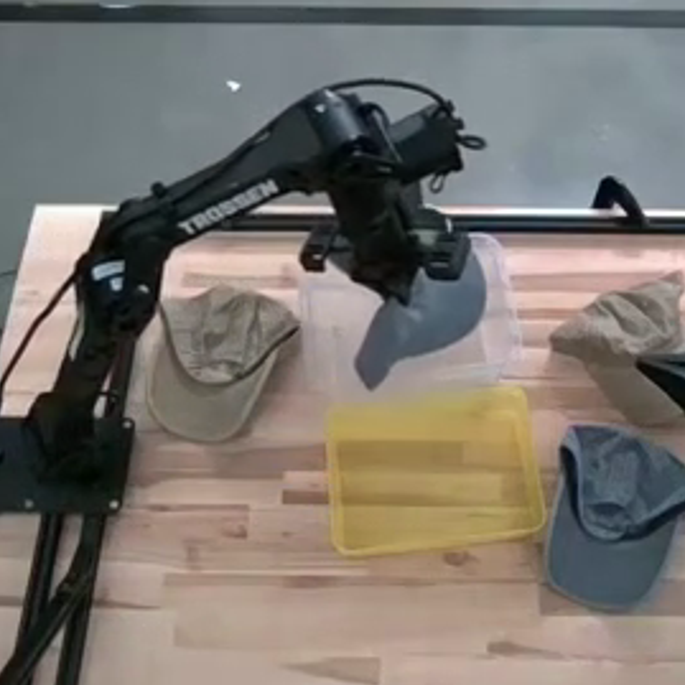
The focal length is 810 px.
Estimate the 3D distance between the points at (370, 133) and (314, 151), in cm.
7.8
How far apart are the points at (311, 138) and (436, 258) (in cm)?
18.2
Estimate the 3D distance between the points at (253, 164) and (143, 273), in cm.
13.7
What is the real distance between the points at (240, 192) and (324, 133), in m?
0.087
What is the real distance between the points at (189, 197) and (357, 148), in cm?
15.0
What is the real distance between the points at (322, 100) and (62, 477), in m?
0.553
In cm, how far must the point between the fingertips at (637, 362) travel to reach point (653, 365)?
1.7
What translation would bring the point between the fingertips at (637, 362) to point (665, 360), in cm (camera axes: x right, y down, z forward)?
2.9, -0.3, -0.4
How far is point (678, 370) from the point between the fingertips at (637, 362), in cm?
4.3
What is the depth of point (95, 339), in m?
0.754
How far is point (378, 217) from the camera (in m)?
0.786
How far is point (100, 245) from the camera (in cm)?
75.5
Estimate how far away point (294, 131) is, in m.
0.695
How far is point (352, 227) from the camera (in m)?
0.790
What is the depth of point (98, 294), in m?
0.734
